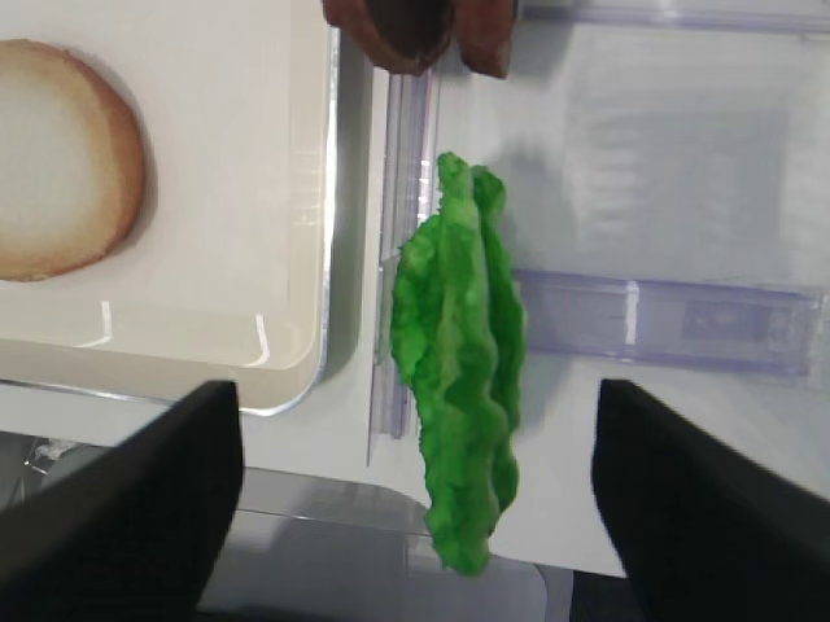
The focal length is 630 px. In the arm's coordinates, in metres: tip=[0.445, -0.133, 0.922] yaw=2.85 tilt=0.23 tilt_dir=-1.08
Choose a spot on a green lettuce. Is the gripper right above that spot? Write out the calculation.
Green lettuce: at (462, 351)
Spot straight below the gripper: (428, 388)
Error right in the picture ~ 0.007 m
Error up in the picture ~ 0.009 m
Picture right, in the arm's axes = (cos(yaw), sin(yaw)) = (cos(2.85), sin(2.85)) = (-0.958, 0.287)
Picture up, in the arm's axes = (-sin(yaw), cos(yaw)) = (-0.287, -0.958)
Move = error right * picture right + error up * picture up = 0.007 * (-0.958, 0.287) + 0.009 * (-0.287, -0.958) = (-0.009, -0.007) m
Goal = tip + move = (0.445, -0.133) + (-0.009, -0.007) = (0.436, -0.140) m
Length of the move = sqrt((-0.009)**2 + (-0.007)**2) = 0.011 m
Lined up (within 0.02 m)? 0.011 < 0.02, so yes
